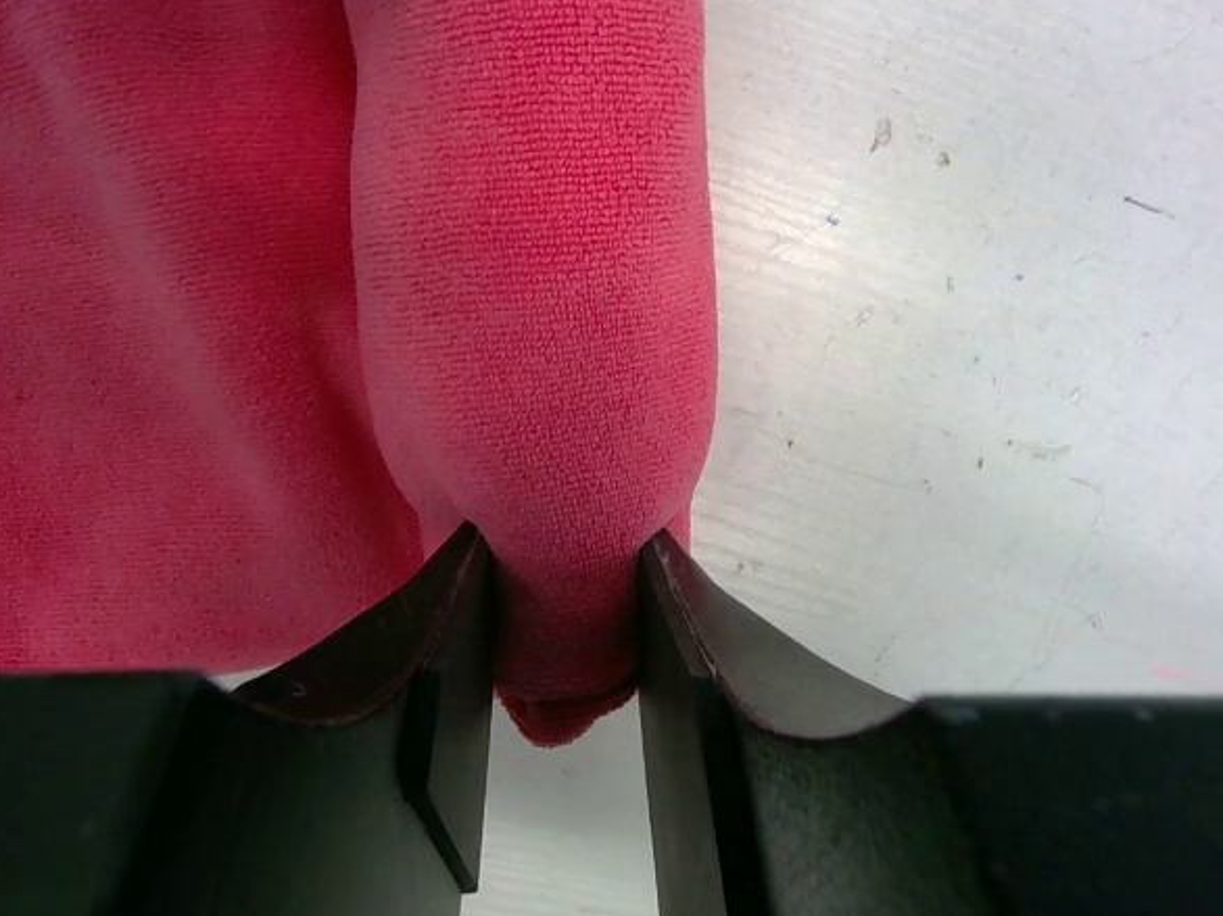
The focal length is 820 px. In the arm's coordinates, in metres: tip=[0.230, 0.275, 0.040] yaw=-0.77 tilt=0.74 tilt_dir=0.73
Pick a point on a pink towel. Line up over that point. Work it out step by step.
Pink towel: at (280, 311)
Spot straight below the gripper: (566, 539)
Error right in the image ≈ -0.052 m
Error up in the image ≈ 0.040 m
Image right, in the arm's axes = (cos(yaw), sin(yaw)) = (cos(-0.77), sin(-0.77)) = (0.718, -0.696)
Image up, in the arm's axes = (-sin(yaw), cos(yaw)) = (0.696, 0.718)
Move = error right * image right + error up * image up = -0.052 * (0.718, -0.696) + 0.040 * (0.696, 0.718) = (-0.009, 0.065) m
Target = tip + move = (0.230, 0.275) + (-0.009, 0.065) = (0.221, 0.340) m
Distance to move = sqrt((-0.009)^2 + 0.065^2) = 0.066 m
Already lined up (within 0.02 m)? 0.066 >= 0.02, so no
